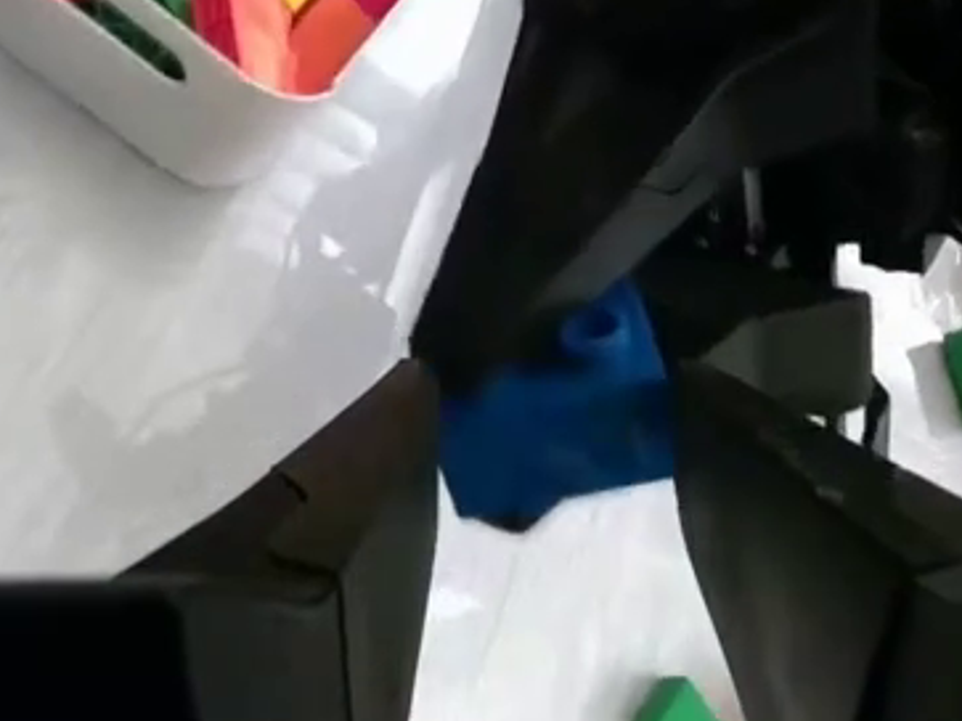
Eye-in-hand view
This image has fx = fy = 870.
Query: When adding a border on one side to centre the orange brick @ (335,25), which side is left without a border, left or right?
Result: Right
Query: Suppose wrapping paper unrolled sideways across the frame reached the small blue block @ (557,436) first and the orange brick @ (335,25) second. Which edge, right or left, did it start at?
Result: Right
